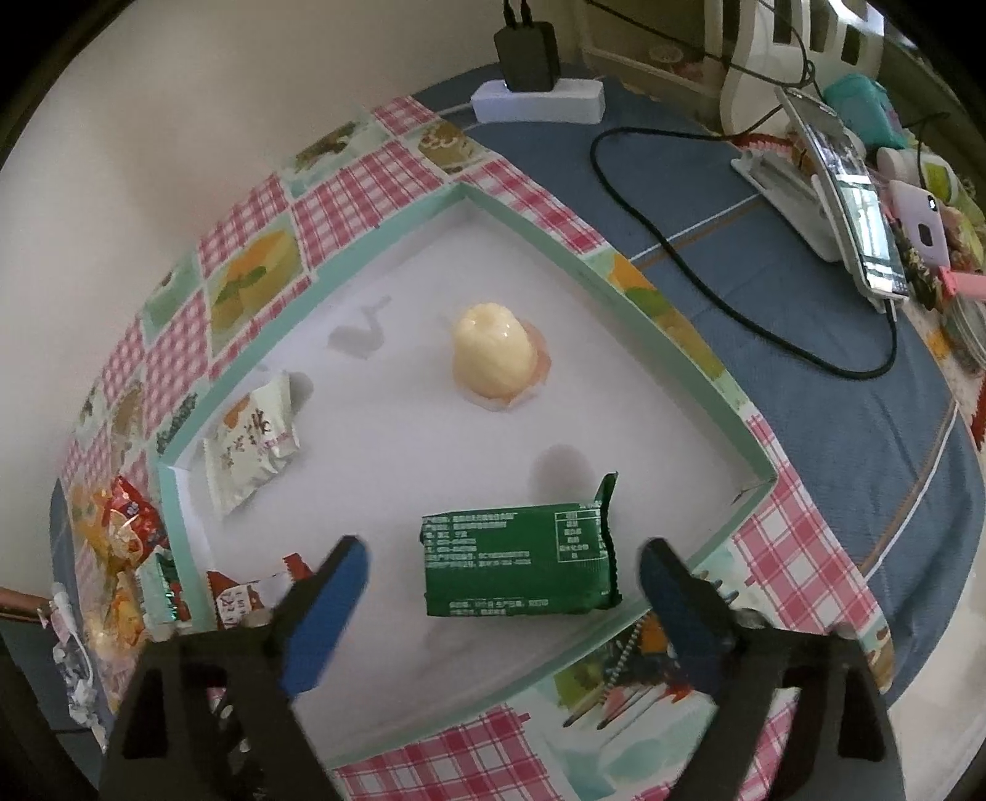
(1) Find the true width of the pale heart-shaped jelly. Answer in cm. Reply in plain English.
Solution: roughly 4.1cm
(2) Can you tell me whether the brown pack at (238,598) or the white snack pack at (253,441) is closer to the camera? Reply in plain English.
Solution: I'd say the brown pack.
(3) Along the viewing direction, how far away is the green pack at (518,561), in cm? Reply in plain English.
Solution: About 13.0cm from the camera.
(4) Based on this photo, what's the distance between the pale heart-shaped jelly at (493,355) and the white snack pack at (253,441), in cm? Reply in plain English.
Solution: I'd say 14.4cm.
